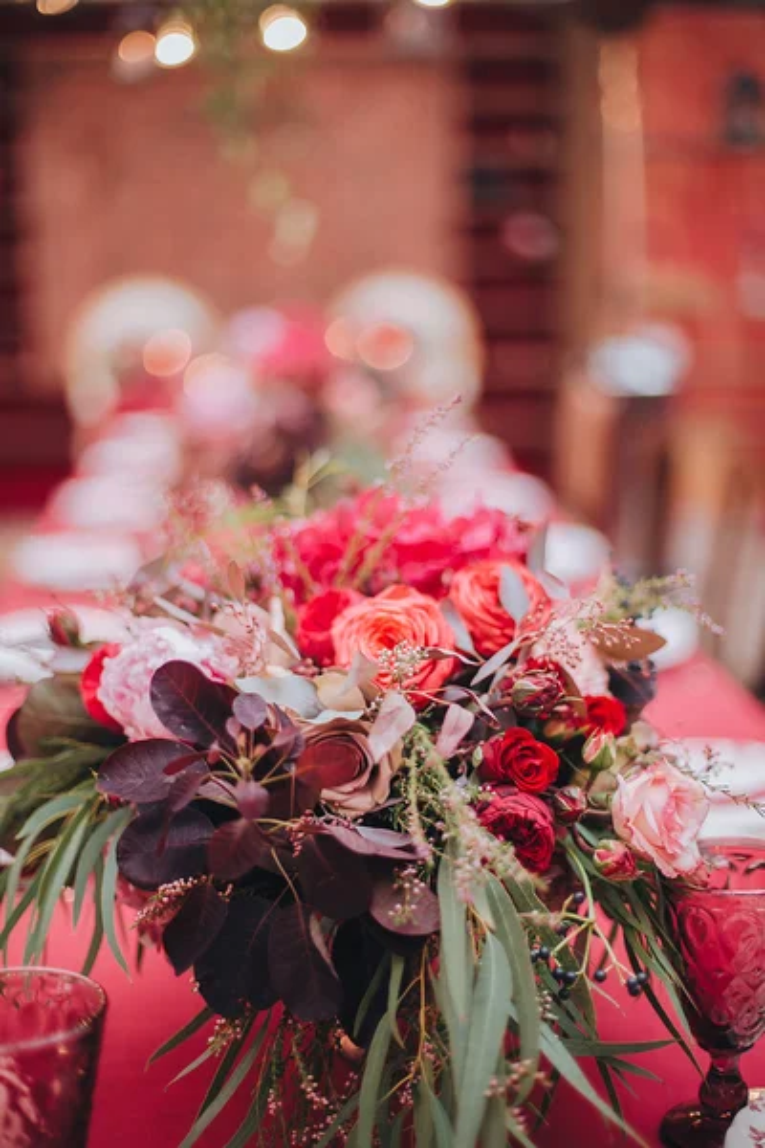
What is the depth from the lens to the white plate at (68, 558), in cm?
262.3
